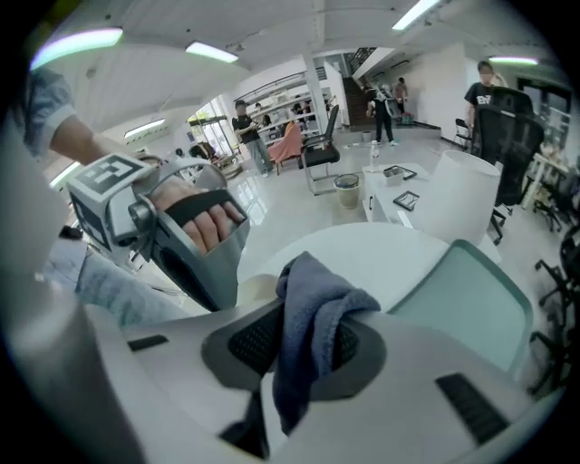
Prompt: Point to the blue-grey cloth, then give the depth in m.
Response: [313, 300], 0.08 m

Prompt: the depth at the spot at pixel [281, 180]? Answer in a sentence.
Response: It's 2.48 m away.

